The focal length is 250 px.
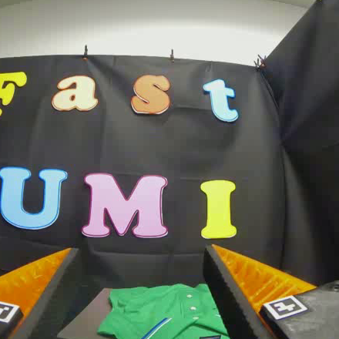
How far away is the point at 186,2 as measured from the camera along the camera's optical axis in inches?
77.98

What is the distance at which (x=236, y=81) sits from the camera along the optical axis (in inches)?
52.40

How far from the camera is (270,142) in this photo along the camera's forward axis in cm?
119.9

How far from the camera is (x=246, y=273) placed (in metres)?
0.121

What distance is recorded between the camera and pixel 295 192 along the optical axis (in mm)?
1038

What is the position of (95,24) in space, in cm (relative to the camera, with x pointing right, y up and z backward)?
(-62.0, 143.2, -176.8)

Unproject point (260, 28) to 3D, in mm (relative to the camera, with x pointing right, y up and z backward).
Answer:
(932, 1521, -1980)

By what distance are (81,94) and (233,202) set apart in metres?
0.945

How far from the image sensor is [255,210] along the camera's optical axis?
1095 mm

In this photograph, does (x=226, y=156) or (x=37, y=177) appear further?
(x=226, y=156)

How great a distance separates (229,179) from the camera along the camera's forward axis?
1133 mm

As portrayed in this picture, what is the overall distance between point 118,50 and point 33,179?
3.239 ft

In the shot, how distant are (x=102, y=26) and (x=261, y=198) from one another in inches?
76.61

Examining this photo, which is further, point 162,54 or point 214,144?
point 162,54

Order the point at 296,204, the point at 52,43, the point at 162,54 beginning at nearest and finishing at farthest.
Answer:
the point at 296,204, the point at 162,54, the point at 52,43

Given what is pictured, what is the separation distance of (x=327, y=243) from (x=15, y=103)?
1.602 metres

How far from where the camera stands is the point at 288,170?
1.107 meters
